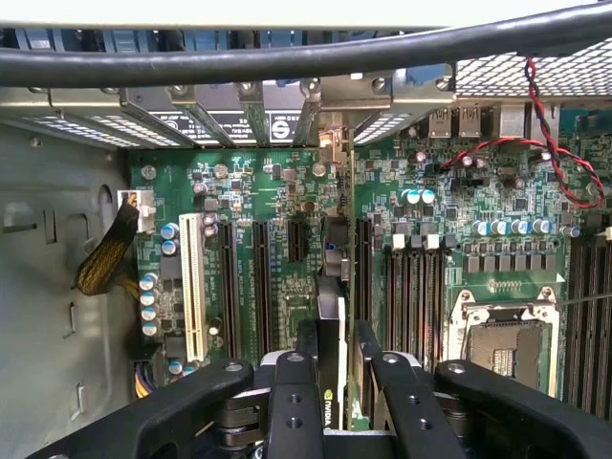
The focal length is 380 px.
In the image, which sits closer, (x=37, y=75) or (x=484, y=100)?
(x=37, y=75)

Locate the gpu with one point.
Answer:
[330, 316]

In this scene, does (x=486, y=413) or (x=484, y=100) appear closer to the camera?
(x=486, y=413)

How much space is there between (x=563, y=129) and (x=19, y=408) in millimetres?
308

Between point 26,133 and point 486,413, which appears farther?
point 26,133

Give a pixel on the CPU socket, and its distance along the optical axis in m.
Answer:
[502, 344], 0.244 m

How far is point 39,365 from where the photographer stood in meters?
0.146

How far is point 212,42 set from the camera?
97 mm

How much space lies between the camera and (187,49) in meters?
0.098

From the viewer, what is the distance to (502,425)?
91 mm

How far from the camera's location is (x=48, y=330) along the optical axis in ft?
0.500

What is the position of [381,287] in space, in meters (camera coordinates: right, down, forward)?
(0.047, 0.033, 0.235)

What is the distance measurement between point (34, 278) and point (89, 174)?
0.210ft

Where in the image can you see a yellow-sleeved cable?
[105,254]

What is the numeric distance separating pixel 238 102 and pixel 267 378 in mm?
86

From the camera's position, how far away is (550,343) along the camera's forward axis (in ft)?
0.815

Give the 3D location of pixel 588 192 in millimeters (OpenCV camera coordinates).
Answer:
(183, -27, 241)

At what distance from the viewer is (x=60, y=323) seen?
16.1cm

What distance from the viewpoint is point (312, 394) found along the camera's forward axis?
91 millimetres

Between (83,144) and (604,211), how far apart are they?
0.311m
